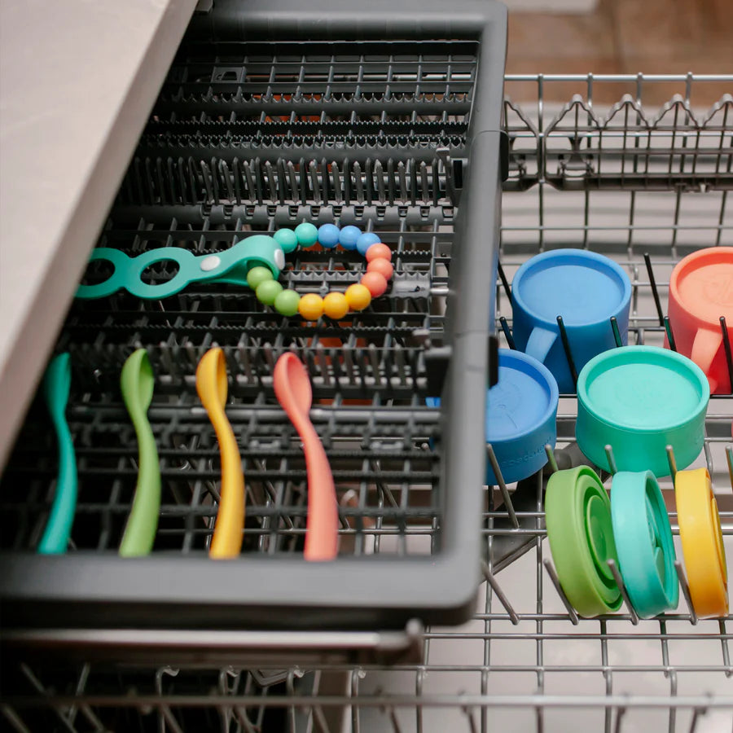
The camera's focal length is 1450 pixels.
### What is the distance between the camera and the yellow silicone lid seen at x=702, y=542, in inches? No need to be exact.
The yellow silicone lid seen at x=702, y=542 sits 32in from the camera.

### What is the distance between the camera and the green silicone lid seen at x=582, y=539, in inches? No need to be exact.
The green silicone lid seen at x=582, y=539 sits 32in from the camera.

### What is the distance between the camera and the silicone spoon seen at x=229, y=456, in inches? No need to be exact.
The silicone spoon seen at x=229, y=456 sits 29in from the camera.

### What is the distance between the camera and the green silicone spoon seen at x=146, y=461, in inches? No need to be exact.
The green silicone spoon seen at x=146, y=461 sits 30in from the camera.

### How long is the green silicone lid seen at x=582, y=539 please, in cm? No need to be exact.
From one end to the other, the green silicone lid seen at x=582, y=539 is roughly 8cm.

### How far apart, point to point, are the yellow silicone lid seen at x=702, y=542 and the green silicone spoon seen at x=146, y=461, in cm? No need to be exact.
distance from the yellow silicone lid seen at x=702, y=542 to the green silicone spoon seen at x=146, y=461 is roughly 32cm

